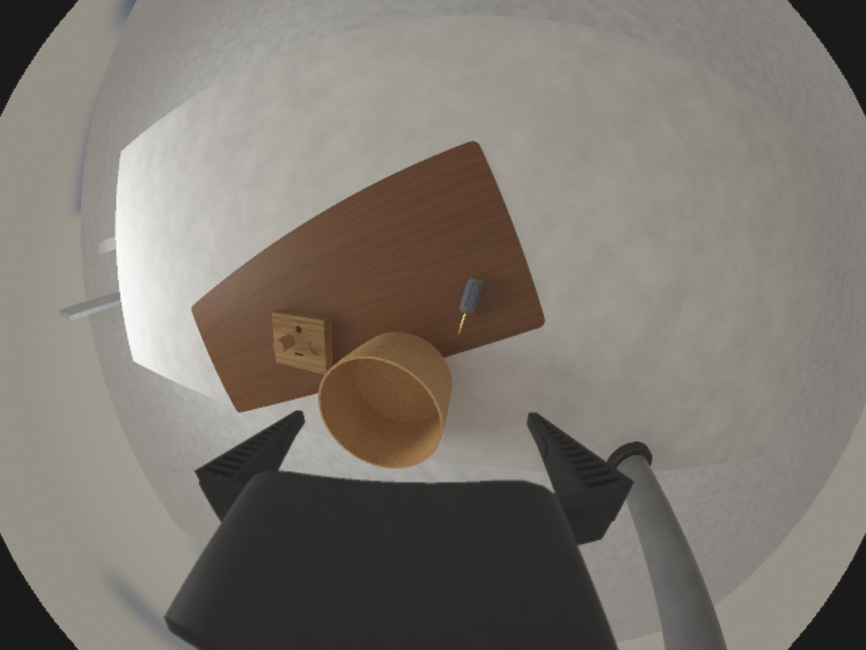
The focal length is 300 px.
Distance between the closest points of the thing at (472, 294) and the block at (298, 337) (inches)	8
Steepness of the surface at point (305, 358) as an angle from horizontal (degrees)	2
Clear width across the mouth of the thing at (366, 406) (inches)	6
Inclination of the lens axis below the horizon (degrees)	71
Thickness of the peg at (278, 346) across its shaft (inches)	1
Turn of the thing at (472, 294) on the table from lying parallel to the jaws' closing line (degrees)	74
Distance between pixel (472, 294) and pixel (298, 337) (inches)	11
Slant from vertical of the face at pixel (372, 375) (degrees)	90
